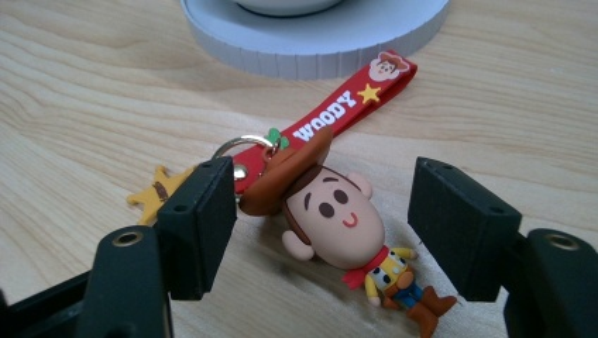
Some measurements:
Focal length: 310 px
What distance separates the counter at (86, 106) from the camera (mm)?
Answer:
about 160 mm
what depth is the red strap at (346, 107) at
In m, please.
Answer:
about 0.136 m
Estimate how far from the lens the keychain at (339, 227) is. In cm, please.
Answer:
about 9.0 cm
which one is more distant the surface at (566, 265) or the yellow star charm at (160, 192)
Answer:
the yellow star charm at (160, 192)
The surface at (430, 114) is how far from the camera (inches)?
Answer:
about 5.5 in
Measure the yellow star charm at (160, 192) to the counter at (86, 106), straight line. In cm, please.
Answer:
about 7.9 cm
